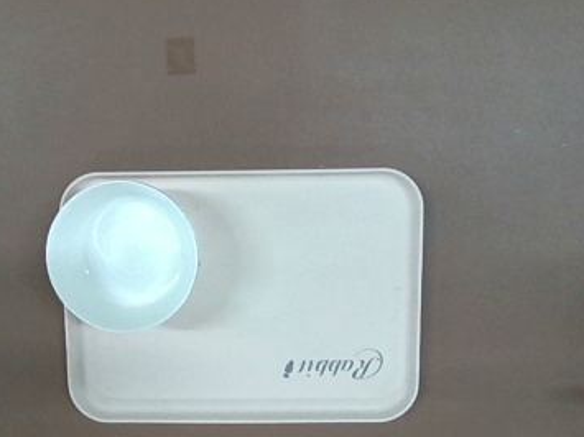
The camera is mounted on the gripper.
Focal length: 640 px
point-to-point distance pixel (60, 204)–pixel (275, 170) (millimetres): 186
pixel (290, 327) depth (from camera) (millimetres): 552
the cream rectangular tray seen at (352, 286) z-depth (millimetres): 553
